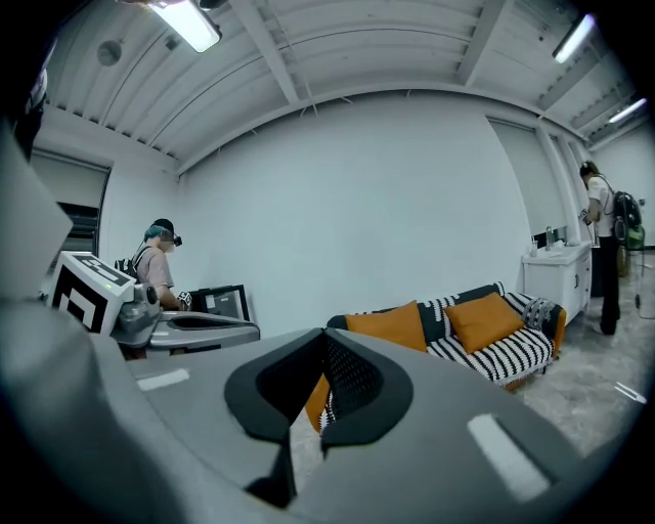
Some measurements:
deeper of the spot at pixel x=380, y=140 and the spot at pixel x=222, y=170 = the spot at pixel x=222, y=170
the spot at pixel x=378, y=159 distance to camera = 1.19 m
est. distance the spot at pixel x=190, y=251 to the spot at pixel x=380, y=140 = 2.54 m
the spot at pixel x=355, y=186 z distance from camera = 1.24 m
